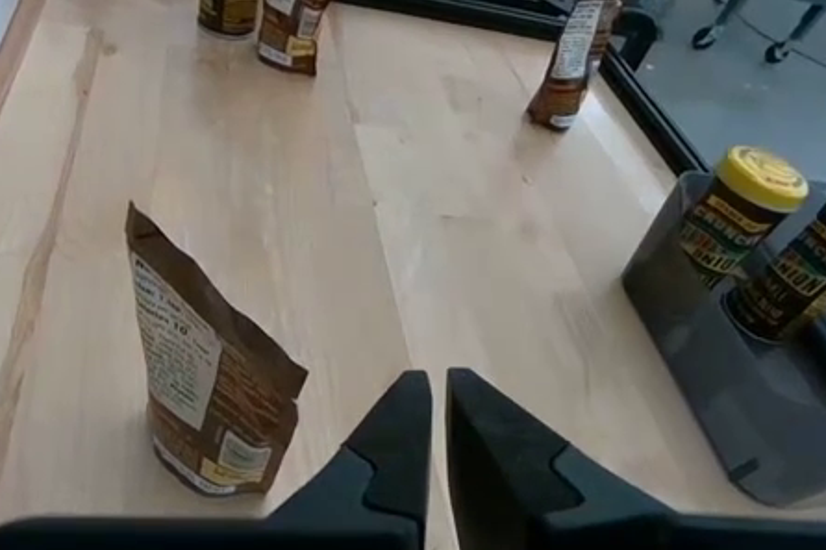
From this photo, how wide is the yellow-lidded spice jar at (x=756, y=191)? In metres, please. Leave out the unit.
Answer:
0.045
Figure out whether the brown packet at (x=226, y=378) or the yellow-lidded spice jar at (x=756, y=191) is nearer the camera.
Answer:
brown packet
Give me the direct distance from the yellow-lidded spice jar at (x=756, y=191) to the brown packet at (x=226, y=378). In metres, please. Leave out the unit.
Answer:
0.307
